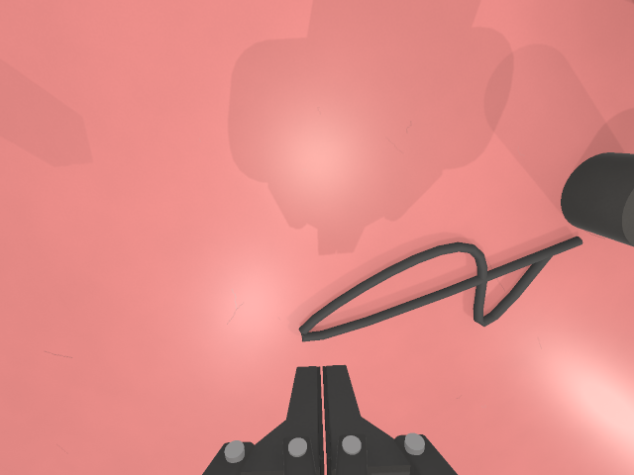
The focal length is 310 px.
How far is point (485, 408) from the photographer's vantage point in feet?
0.638

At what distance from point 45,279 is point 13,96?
0.080 meters

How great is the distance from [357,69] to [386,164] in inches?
1.63

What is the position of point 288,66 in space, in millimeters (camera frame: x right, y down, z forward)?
(-11, -69, 128)

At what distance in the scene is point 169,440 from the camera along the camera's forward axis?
0.186 metres

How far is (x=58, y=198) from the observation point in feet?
0.453

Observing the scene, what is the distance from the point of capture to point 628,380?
19.5 cm

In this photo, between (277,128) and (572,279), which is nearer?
(277,128)

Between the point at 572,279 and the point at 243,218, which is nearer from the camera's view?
the point at 243,218

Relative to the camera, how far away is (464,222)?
0.154m

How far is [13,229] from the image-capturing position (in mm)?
141

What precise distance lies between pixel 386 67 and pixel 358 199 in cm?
5.6

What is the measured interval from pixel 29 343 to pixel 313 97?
0.608ft

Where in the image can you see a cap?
(602, 196)

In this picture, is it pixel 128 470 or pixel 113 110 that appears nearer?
pixel 113 110

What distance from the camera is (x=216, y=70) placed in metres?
0.126

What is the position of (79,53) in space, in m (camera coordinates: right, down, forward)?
(-0.091, -0.071, 0.121)

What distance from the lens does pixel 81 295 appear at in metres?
0.153
